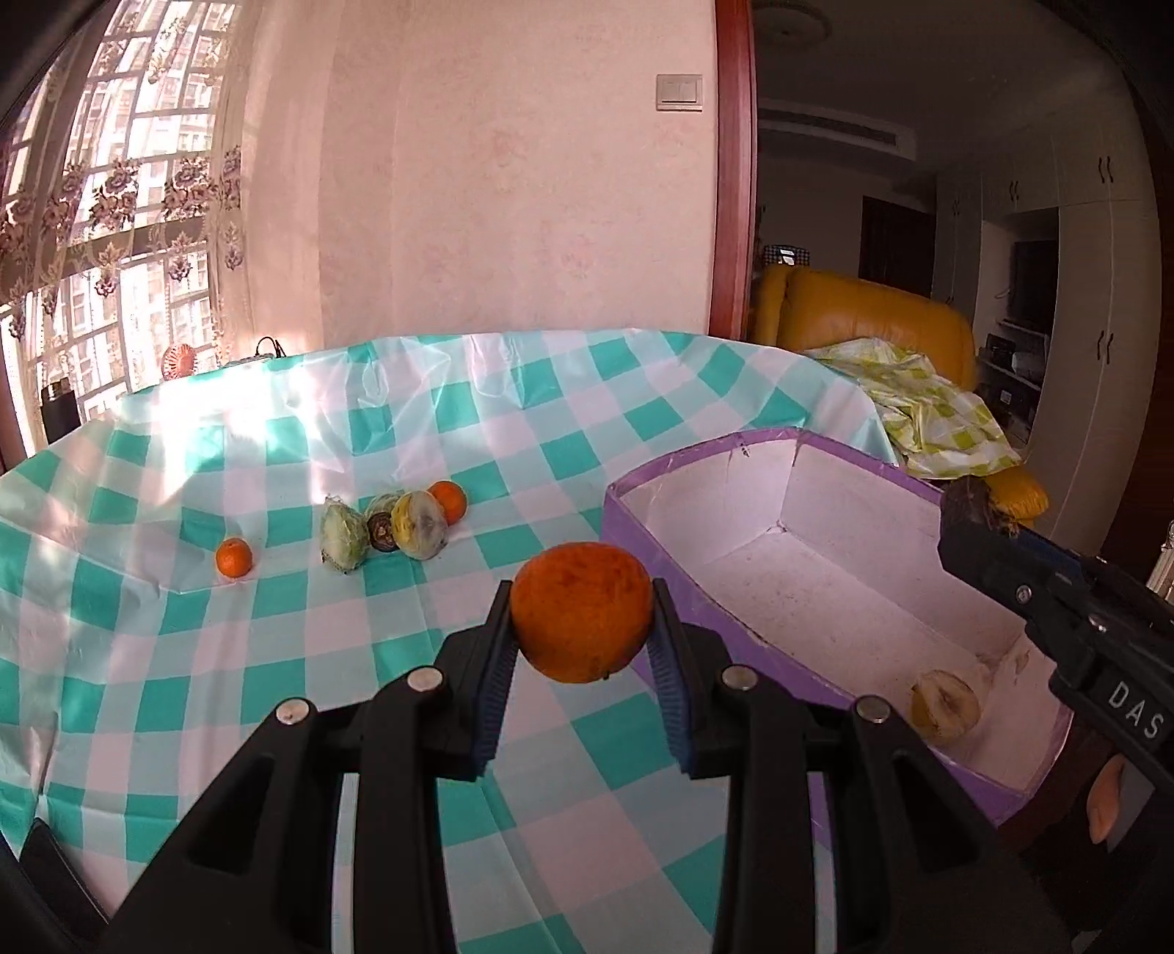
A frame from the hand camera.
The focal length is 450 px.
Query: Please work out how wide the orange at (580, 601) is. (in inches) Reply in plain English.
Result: The physical width of the orange at (580, 601) comes out to 1.3 inches.
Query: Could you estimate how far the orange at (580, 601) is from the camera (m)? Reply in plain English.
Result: In camera coordinates, the orange at (580, 601) has a depth of 0.097 metres.
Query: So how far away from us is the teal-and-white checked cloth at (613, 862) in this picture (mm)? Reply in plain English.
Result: In this image, the depth of the teal-and-white checked cloth at (613, 862) is roughly 173 millimetres.
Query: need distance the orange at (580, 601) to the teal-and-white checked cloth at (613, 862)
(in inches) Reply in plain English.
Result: As the crow flies, the orange at (580, 601) to the teal-and-white checked cloth at (613, 862) is 7.4 inches.
